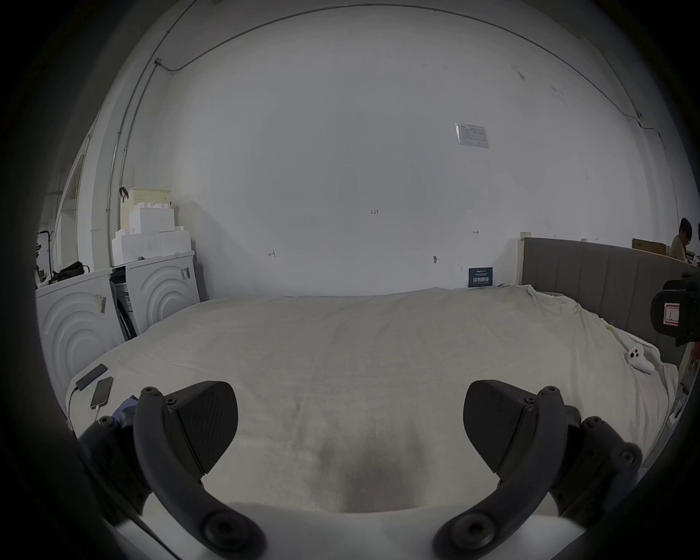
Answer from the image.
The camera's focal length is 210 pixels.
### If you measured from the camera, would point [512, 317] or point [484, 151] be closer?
point [512, 317]

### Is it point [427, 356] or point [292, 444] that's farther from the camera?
point [427, 356]

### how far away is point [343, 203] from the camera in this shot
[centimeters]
111.6

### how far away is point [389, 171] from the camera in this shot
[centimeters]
105.1

